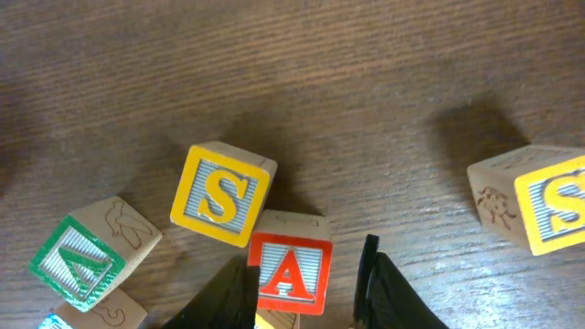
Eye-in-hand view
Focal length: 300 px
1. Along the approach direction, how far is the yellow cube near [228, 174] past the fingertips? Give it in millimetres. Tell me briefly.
Approximately 23 mm.
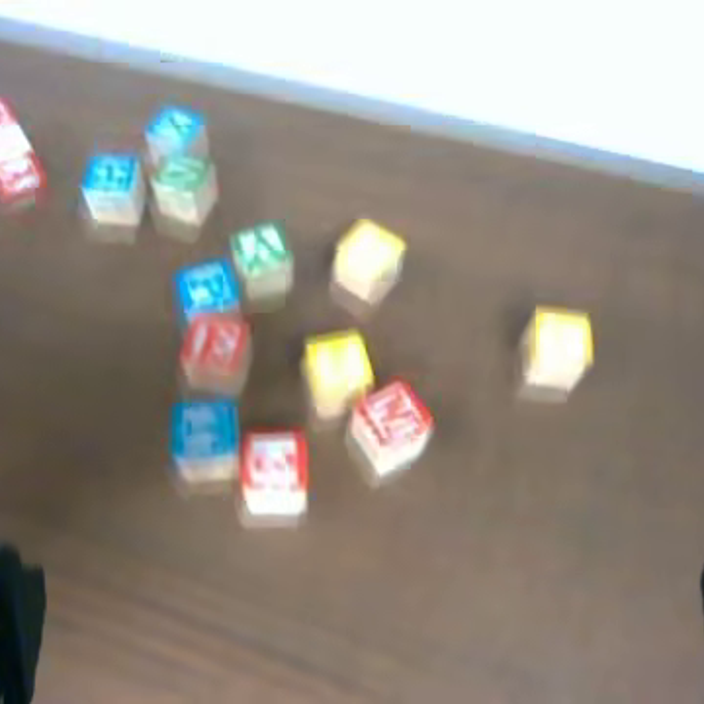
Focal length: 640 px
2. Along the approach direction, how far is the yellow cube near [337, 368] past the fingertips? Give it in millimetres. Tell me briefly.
Approximately 229 mm.
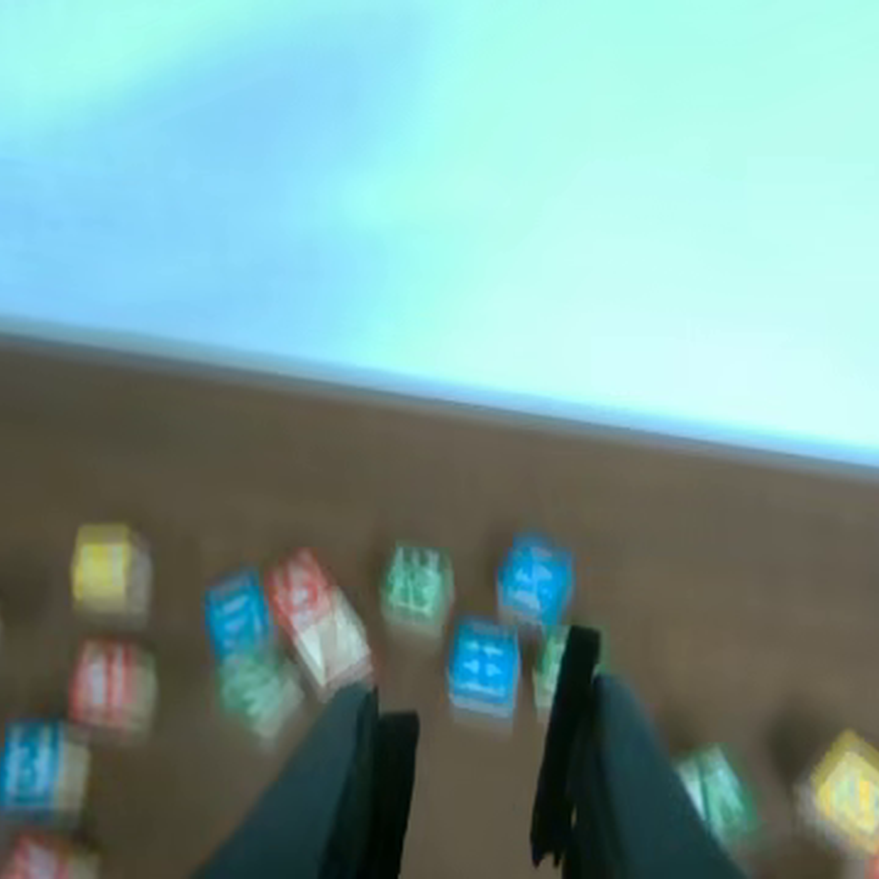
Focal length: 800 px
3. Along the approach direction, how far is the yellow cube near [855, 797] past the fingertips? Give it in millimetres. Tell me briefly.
Approximately 175 mm.
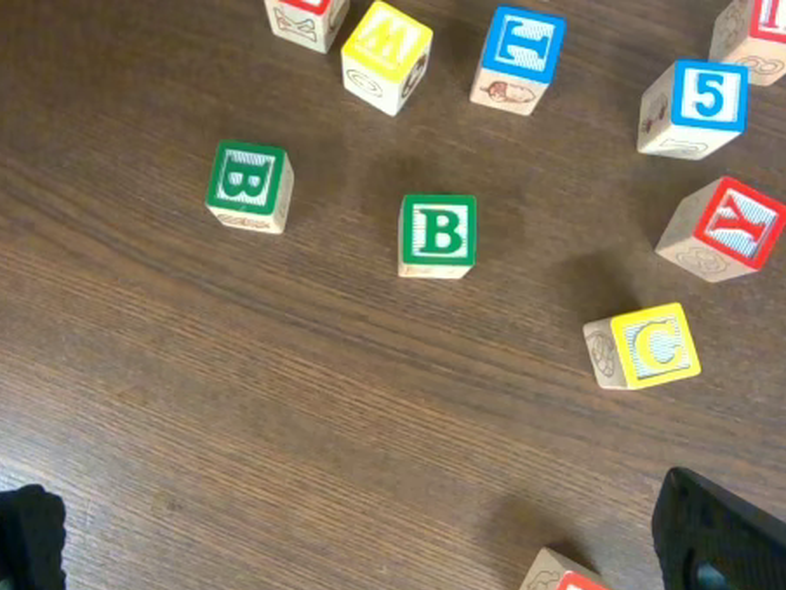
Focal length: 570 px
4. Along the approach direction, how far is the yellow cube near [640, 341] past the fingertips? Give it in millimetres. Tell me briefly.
Approximately 126 mm.
